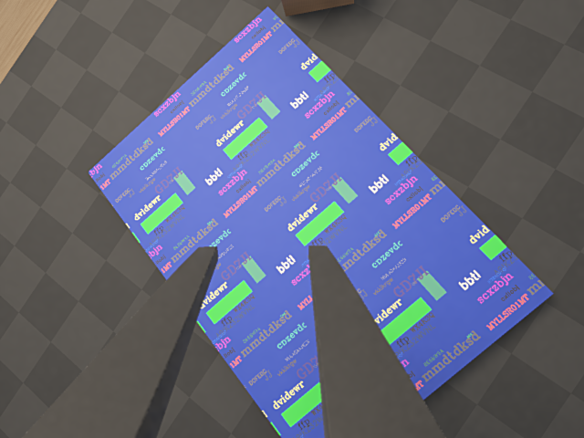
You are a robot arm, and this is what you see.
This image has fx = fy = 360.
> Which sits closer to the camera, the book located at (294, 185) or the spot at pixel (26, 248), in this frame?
The book located at (294, 185)
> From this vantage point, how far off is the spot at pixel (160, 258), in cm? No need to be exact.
23 cm
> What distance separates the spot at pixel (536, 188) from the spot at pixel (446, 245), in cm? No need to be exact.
6 cm
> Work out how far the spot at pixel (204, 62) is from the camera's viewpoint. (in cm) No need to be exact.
25 cm
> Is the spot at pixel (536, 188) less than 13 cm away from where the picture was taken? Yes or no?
No
